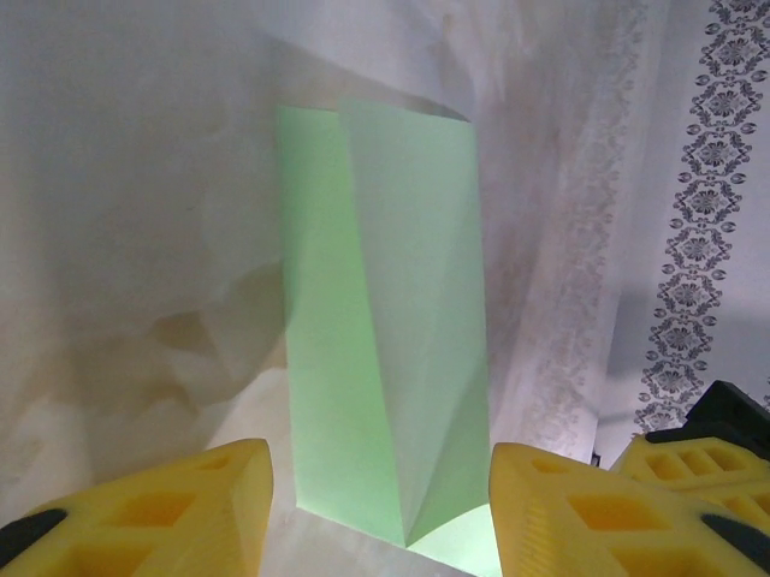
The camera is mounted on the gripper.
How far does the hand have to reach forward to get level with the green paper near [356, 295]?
About 2.2 cm.
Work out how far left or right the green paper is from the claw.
About 0.5 cm to the left, I think.
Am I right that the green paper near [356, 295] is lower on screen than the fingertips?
No.
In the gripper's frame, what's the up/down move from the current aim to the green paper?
Just 2.7 cm up.
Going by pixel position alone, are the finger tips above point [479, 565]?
Yes.
